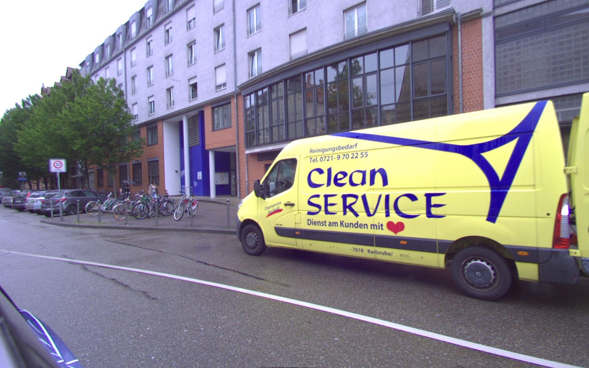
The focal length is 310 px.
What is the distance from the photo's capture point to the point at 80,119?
24.5m

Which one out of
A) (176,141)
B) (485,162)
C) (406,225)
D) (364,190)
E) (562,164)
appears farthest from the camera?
(176,141)

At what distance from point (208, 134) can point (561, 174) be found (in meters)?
22.0

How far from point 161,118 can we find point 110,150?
16.2 ft

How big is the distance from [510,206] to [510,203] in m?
0.04

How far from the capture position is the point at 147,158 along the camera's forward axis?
97.6ft

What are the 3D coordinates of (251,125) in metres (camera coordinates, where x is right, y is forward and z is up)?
(-2.44, 19.33, 3.53)

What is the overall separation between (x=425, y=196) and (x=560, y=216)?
144 cm

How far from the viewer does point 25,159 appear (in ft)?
113

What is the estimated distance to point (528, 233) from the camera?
3557 mm

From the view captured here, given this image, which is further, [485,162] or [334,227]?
[334,227]

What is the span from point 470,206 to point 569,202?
0.95 m

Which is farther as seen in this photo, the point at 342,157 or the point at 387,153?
the point at 342,157

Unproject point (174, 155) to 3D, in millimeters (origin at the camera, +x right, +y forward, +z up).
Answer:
(-10825, 28740, 2535)

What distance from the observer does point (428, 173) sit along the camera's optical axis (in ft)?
14.2

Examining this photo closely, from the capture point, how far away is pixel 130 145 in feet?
86.2

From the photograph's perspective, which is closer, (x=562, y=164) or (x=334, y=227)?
(x=562, y=164)

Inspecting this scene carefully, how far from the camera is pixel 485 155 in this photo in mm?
3906

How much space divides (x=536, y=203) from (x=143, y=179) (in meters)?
32.2

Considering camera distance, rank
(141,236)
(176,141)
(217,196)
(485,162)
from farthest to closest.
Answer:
(176,141) → (217,196) → (141,236) → (485,162)

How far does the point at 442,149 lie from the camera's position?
4263 mm

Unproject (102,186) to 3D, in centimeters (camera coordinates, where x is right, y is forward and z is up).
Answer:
(-2378, 3875, -41)

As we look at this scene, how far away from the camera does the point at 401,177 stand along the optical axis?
457 centimetres
